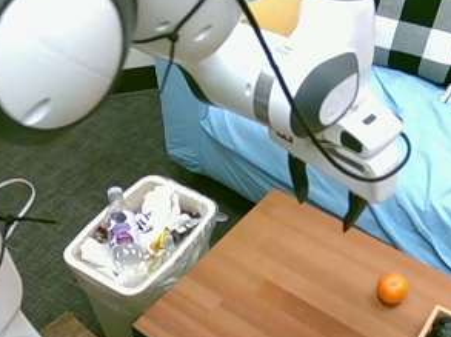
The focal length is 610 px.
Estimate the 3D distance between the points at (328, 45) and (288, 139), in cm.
23.5
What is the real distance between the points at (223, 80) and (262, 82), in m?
0.051
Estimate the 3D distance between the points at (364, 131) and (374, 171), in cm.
5.3
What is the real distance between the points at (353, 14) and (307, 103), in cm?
11.1
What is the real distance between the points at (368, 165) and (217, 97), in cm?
20.5
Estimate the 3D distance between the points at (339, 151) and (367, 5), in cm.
19.5
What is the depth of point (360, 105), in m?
0.733
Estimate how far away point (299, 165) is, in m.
0.886
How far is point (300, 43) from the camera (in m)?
0.634
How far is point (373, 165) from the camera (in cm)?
73.6
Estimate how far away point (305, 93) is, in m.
0.619
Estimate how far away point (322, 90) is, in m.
0.622
